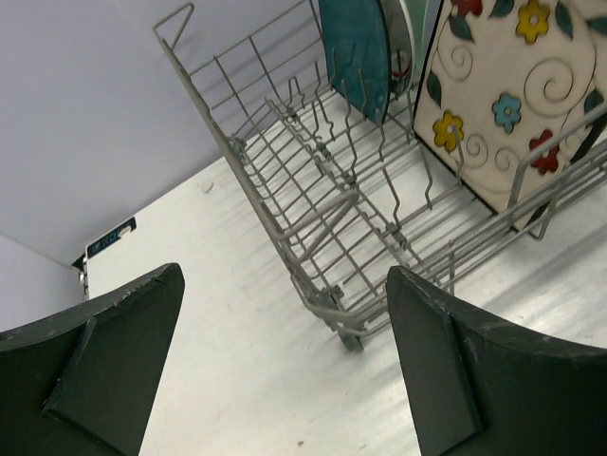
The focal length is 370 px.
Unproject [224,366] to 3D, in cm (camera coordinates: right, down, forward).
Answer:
(-9.2, 17.2, 47.5)

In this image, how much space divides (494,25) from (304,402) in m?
0.429

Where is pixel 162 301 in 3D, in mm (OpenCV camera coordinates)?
(-46, 24, 129)

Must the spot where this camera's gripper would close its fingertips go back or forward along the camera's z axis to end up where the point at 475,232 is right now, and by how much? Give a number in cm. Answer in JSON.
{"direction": "forward", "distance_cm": 13.6}

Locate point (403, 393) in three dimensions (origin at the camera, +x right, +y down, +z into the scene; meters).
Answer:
(0.112, 0.168, 0.385)

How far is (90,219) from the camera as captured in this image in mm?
668

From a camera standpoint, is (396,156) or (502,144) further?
(396,156)

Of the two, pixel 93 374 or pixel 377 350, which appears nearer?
pixel 93 374

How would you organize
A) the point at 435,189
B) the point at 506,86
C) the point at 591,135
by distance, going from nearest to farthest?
the point at 591,135, the point at 506,86, the point at 435,189

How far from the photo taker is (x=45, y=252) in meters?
0.666

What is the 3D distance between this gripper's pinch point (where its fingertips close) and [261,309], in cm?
36.2

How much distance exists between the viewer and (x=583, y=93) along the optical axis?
29.1 cm

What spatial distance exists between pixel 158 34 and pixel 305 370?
18.58 inches

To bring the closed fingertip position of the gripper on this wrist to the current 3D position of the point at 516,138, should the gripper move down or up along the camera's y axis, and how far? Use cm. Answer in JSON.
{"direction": "up", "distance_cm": 10.8}

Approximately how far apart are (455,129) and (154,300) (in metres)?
0.418

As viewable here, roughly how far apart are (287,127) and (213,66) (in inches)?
5.75

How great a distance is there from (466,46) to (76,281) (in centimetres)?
73.5

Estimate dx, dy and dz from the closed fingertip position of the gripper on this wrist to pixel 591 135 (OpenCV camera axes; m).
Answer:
(0.236, -0.092, 0.138)

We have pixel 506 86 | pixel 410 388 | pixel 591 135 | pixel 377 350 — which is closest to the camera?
pixel 410 388

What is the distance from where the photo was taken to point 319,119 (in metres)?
0.620

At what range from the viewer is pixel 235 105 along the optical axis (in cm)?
62.6

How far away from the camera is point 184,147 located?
656mm

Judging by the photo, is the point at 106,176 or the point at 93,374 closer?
the point at 93,374

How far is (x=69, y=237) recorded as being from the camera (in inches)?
26.41

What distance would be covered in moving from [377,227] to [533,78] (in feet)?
0.740

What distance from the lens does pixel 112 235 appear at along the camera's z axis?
2.273 ft

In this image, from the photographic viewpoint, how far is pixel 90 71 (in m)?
0.513
